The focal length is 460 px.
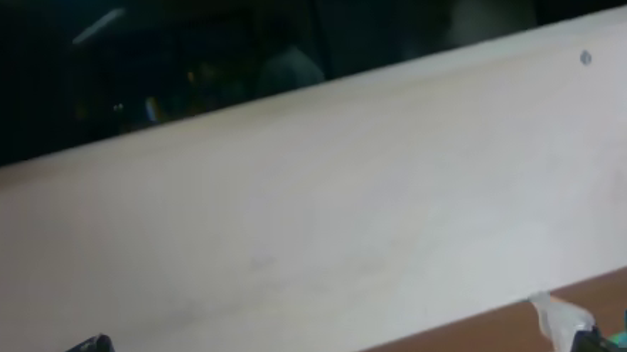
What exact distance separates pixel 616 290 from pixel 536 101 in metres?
0.30

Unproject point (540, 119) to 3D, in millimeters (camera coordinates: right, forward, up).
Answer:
(333, 656, 83)

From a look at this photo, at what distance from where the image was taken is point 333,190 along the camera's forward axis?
65.0 centimetres

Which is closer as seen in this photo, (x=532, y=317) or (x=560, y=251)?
(x=532, y=317)

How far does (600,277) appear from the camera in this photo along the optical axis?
0.67 meters

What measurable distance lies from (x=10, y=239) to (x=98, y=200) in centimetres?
12.5

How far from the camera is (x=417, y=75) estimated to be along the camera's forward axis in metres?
0.64

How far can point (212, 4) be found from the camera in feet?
2.10

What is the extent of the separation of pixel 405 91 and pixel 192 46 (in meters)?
0.30

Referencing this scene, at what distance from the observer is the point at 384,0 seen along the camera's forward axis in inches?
25.61

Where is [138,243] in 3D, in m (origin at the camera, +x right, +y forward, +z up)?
(-0.236, 0.641, -0.092)

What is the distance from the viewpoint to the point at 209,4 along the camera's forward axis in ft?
2.10

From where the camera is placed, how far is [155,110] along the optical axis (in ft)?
2.13

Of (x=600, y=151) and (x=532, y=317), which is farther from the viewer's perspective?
(x=600, y=151)

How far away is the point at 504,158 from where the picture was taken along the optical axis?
25.93 inches

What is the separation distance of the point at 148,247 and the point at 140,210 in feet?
0.17

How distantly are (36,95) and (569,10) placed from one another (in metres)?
0.76

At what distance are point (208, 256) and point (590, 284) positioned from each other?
56.7 centimetres

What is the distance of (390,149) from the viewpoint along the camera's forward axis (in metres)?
0.65

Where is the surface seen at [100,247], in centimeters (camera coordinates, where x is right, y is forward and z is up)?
(-28.6, 63.9, -9.7)
